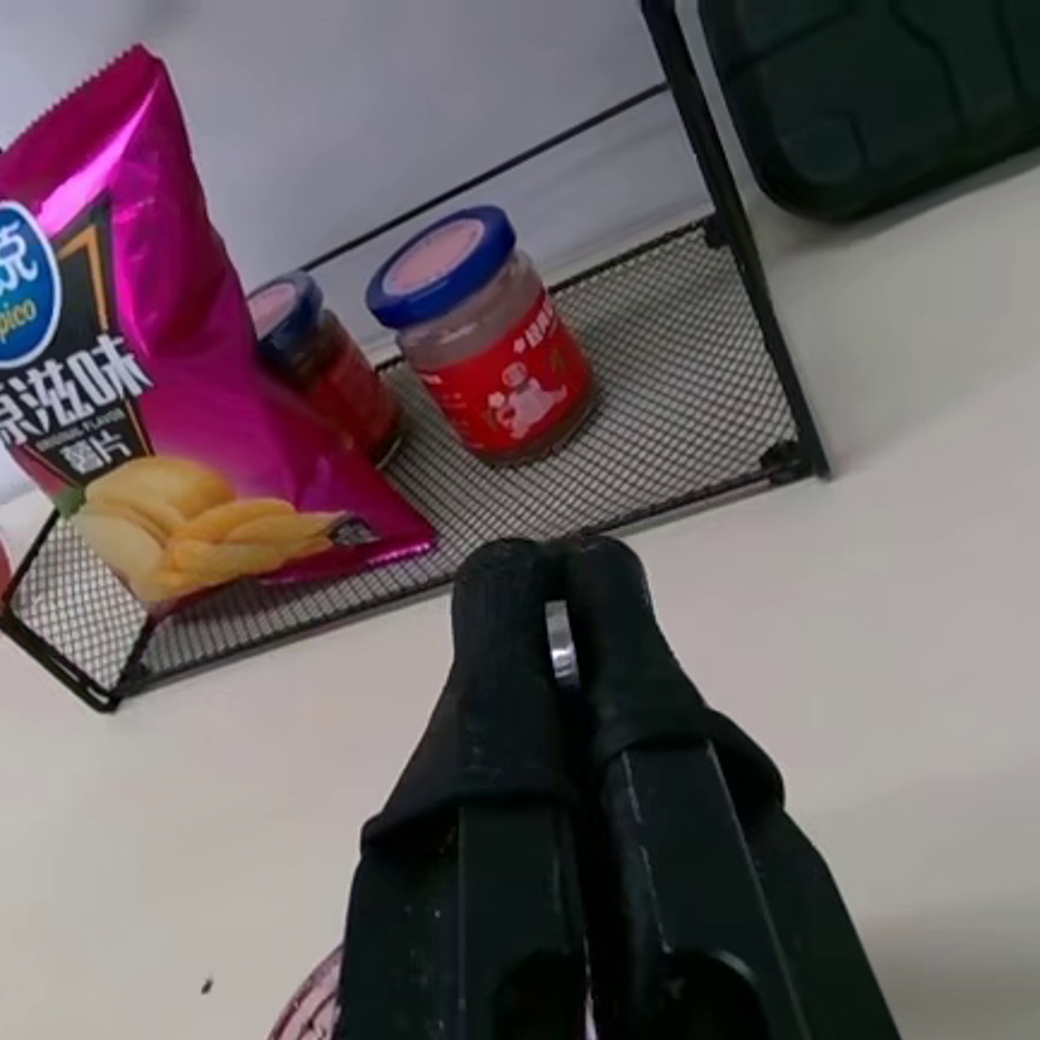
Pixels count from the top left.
In the real world, how long is the jar at (462, 299) in inches? Return JSON.
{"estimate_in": 4}
Confirm or deny: the jar at (462, 299) is wider than 3 in. Return JSON.
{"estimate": false}
